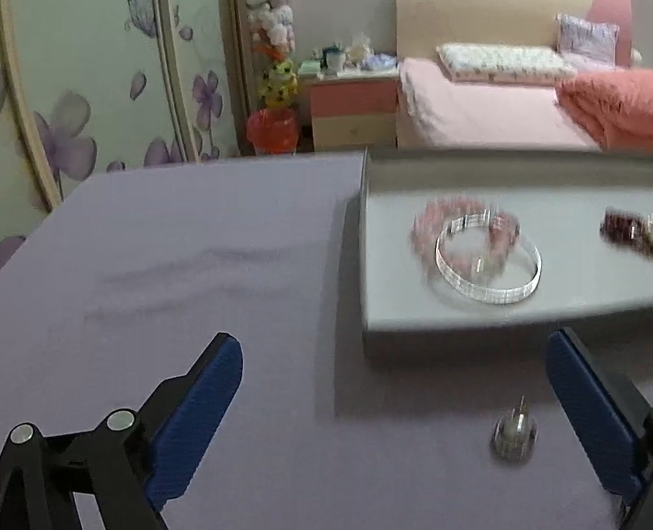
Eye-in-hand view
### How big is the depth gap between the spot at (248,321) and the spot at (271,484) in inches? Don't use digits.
three inches

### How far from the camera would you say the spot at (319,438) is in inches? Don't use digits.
seven inches

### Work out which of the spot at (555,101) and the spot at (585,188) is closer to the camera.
the spot at (585,188)

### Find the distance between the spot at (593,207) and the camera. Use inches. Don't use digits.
eleven inches

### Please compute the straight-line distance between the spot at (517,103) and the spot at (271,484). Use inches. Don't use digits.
sixty-two inches

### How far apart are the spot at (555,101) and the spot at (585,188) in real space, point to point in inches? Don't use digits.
fifty-four inches

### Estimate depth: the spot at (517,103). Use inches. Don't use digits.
fifty-two inches

